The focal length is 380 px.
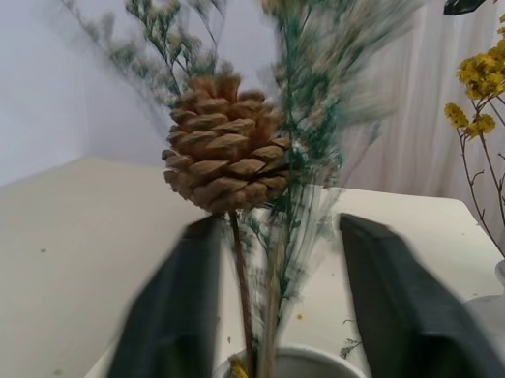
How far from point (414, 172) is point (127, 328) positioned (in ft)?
3.652

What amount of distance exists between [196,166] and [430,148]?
1.067m

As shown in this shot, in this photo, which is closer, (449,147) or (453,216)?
(453,216)

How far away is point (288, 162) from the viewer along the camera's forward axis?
4.53 inches

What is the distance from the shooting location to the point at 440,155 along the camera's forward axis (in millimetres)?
1045

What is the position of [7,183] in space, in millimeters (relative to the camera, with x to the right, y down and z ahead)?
(-437, -10, 660)

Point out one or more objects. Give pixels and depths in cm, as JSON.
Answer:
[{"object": "pine cone", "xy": [224, 143], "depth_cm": 10.8}]

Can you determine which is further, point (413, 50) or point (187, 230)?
point (413, 50)

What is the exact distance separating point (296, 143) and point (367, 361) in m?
0.063

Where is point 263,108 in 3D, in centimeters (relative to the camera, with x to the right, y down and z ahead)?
(0.3, -2.4, 11.6)

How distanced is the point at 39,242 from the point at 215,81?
447 millimetres

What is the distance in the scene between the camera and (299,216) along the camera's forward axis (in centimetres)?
12.1

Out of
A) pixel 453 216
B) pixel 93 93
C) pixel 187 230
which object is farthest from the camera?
pixel 93 93

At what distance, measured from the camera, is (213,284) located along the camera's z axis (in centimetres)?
8.1

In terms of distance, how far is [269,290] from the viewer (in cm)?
12.2

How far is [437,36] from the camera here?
941 millimetres

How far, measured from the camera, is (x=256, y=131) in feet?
0.370

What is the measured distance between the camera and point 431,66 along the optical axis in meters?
0.969
